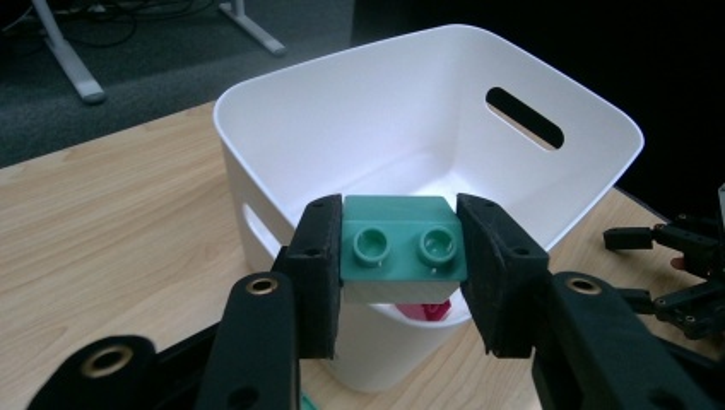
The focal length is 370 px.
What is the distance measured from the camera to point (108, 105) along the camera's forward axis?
1.288 meters

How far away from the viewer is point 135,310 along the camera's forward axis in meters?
0.269

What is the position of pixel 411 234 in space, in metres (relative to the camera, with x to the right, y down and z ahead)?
(0.012, 0.007, 0.093)

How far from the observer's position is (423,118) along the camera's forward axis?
0.379m

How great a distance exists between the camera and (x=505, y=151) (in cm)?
35.6

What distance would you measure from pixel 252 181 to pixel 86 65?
5.430 feet

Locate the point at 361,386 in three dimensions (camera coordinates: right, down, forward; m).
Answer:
(-0.001, 0.116, 0.236)

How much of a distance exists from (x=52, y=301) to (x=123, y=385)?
286 mm

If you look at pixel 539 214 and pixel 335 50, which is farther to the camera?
pixel 335 50

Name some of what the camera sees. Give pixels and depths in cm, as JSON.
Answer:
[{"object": "teal two-stud brick", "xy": [402, 248], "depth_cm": 9.3}]

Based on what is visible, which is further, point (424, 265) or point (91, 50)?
point (91, 50)

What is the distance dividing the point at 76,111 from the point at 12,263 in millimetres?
1255

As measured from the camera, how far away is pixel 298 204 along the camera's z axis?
1.087ft

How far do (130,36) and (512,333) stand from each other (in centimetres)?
194.4

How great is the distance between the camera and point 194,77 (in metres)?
1.463

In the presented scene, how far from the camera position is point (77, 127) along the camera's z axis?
1.203 m

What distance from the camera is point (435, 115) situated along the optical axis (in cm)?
38.0

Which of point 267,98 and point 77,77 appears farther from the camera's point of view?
point 77,77
